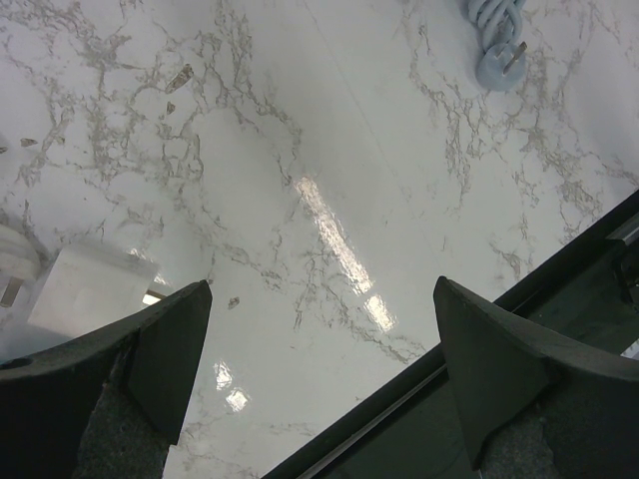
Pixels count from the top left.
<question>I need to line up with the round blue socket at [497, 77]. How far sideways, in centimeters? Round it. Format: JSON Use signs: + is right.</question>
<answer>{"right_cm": 15}</answer>
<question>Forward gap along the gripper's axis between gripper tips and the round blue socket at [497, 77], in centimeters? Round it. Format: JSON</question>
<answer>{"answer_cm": 24}</answer>
